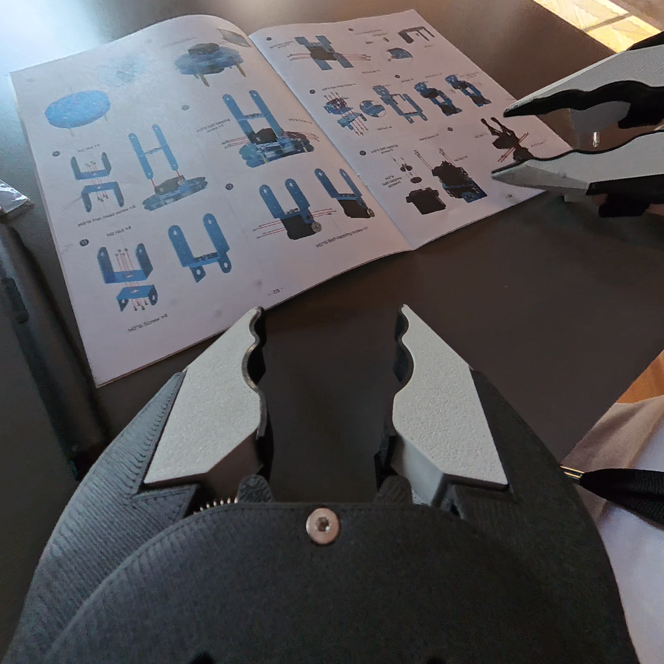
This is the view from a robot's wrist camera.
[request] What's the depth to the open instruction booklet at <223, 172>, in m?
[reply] 0.196 metres
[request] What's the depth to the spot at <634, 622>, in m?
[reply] 0.134 metres
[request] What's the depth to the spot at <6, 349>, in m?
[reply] 0.145 metres
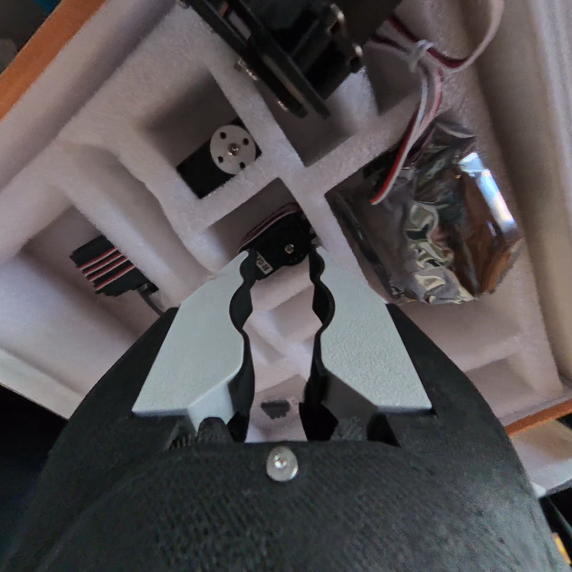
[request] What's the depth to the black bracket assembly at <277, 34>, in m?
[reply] 0.069 metres
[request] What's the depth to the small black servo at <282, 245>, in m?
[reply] 0.148 metres
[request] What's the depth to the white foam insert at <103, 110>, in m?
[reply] 0.105 metres
